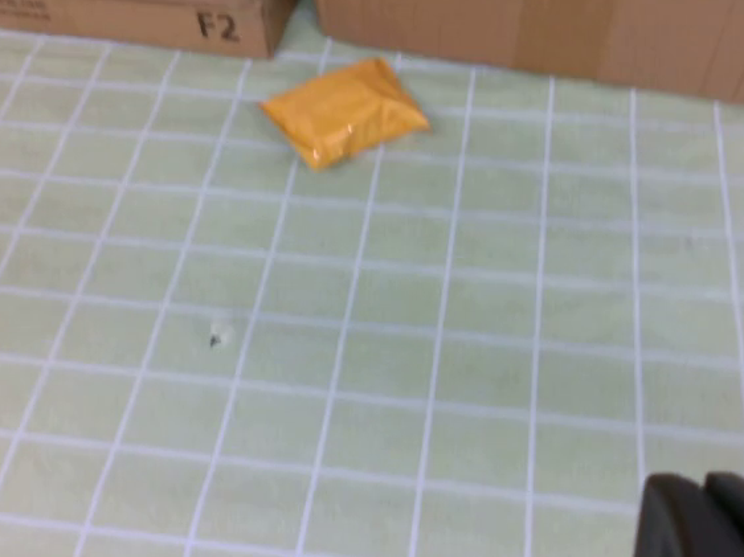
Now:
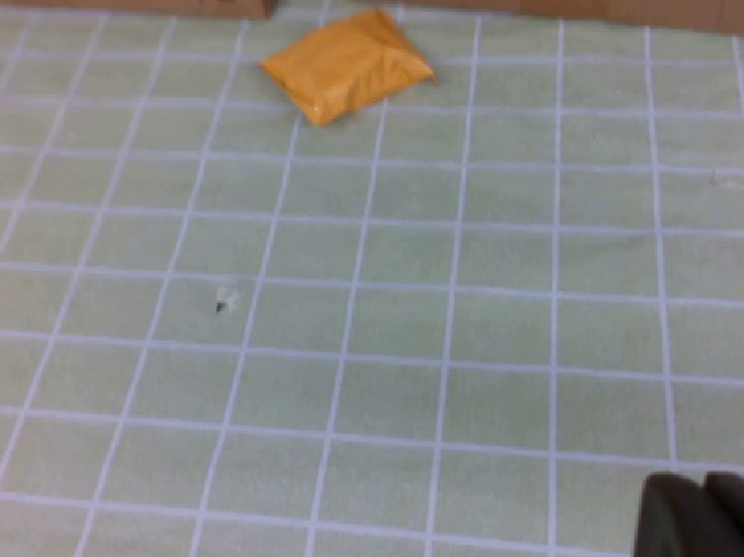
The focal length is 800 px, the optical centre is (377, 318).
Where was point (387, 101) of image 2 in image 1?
[382, 148]
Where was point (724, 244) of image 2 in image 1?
[697, 301]
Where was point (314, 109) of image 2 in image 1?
[313, 154]
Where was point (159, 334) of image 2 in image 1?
[153, 364]
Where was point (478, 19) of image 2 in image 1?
[473, 72]
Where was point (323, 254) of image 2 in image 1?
[316, 292]
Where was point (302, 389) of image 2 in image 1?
[292, 424]
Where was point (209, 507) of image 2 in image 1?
[198, 535]
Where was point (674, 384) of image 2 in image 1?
[646, 431]
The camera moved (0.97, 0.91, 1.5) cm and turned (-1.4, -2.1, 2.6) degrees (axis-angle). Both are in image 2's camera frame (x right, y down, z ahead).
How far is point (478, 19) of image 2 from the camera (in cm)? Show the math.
Same point in image 1: (473, 72)
Lens distortion: small
Corrected for the turn = (473, 72) rotated by (1.4, 2.1, -2.6) degrees = (492, 44)
Parallax in y = 44 - 19 = 25 px
Pixels from centre = 44 - 318 = -274 px
Depth = (focal length × move down - pixels from centre × move ahead) / parallax = (800 × 0.91 - (-274) × 1.5) / 25 = (728 - (-411)) / 25 = 1139 / 25 = 45.6 cm
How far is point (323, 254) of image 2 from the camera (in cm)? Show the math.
Same point in image 1: (316, 292)
Lens distortion: small
Corrected for the turn = (316, 292) rotated by (1.4, 2.1, -2.6) degrees = (344, 275)
Parallax in x = 344 - 323 = 21 px
Pixels from centre = 344 - 377 = -33 px
Depth = (focal length × move right - pixels from centre × move ahead) / parallax = (800 × 0.97 - (-33) × 1.5) / 21 = (776 - (-49.5)) / 21 = 825.5 / 21 = 39.3 cm
